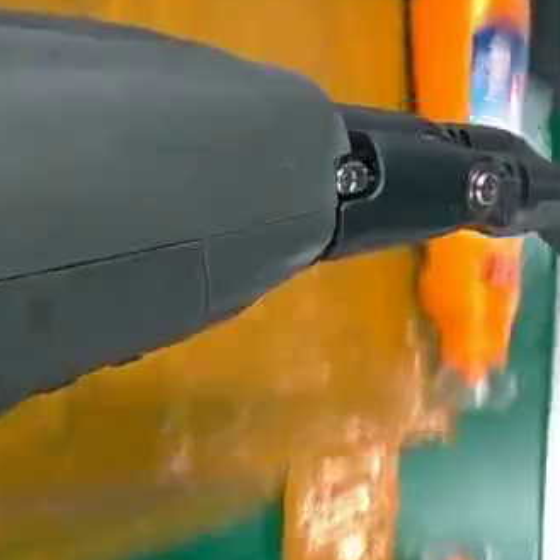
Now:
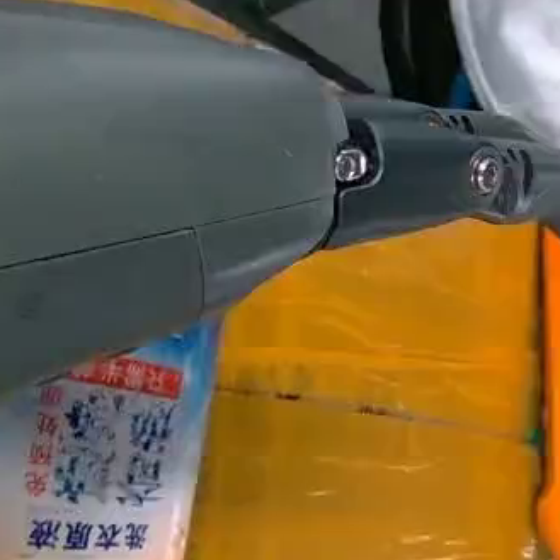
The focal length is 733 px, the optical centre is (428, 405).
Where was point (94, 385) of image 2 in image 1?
hidden
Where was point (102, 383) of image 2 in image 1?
hidden
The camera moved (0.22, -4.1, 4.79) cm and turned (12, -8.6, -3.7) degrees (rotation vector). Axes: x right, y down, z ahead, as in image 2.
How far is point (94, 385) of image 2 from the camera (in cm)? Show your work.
Same point in image 1: hidden, so can't triangulate
Estimated depth ≈ 17.9 cm
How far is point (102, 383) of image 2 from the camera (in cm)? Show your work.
Same point in image 1: hidden, so can't triangulate
Estimated depth ≈ 18.0 cm
